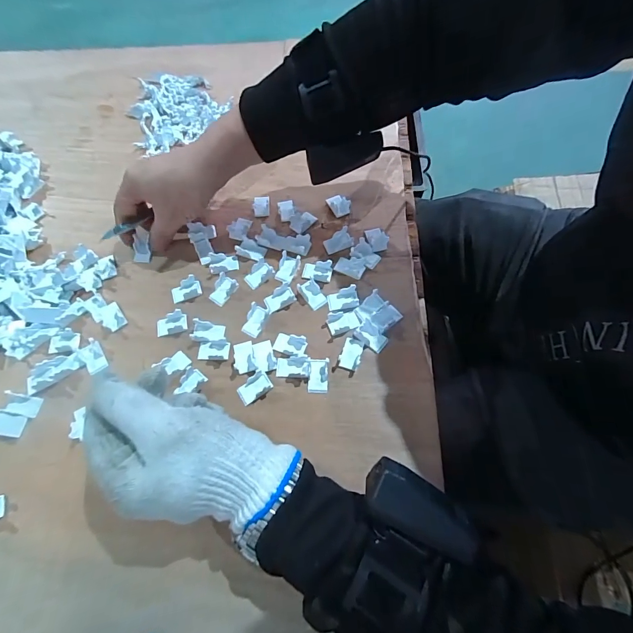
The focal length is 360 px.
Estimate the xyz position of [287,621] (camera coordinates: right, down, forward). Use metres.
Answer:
(-0.021, 0.214, 0.262)

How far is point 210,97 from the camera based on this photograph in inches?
19.37

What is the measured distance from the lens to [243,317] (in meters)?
0.359

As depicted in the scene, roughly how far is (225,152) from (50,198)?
27.4cm

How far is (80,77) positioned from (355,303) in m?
0.565

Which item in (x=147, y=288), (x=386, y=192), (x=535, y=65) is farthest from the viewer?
(x=386, y=192)

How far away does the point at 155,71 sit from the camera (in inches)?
20.22

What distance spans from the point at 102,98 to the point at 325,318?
19.15 inches

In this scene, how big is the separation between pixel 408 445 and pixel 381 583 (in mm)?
116

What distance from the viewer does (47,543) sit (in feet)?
0.929

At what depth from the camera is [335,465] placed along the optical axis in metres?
0.301

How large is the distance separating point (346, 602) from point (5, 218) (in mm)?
500

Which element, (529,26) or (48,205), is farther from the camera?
(48,205)

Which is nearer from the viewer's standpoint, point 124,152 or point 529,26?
point 529,26

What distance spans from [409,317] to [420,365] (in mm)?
49

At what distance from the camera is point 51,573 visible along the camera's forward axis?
0.908 ft

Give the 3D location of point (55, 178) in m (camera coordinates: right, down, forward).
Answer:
(-0.338, -0.179, 0.440)

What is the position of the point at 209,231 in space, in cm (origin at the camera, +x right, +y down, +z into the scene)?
(-12.2, -9.8, 39.7)

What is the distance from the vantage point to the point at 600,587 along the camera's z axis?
0.428 metres

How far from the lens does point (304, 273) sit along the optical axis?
374 mm

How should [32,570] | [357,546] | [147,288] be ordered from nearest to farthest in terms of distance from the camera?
[357,546] → [32,570] → [147,288]

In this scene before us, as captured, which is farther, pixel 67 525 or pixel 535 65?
pixel 67 525

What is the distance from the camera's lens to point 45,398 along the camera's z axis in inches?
12.86
